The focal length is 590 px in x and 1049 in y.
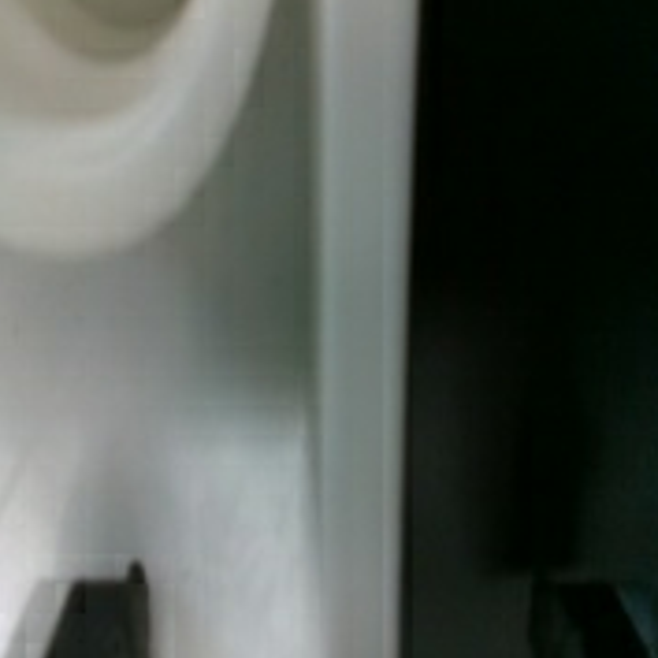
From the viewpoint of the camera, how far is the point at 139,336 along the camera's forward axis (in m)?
0.085

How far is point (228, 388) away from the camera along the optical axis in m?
0.088

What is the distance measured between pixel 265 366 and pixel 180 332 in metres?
0.013

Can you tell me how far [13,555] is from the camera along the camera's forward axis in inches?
3.61

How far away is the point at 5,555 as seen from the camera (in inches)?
3.61

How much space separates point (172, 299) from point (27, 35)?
0.027 metres

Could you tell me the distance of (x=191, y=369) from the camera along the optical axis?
3.41 inches

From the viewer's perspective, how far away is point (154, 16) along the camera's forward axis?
0.251 ft

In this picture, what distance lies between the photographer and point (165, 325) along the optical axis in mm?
85

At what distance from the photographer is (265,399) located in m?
0.089

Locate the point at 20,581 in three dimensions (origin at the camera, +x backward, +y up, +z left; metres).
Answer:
(-0.093, -0.023, 0.050)

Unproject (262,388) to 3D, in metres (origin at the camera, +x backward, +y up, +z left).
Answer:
(-0.088, -0.005, 0.010)

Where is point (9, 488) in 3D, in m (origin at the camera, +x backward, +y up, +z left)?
(-0.089, -0.014, 0.049)

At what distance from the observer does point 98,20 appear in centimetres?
7.6
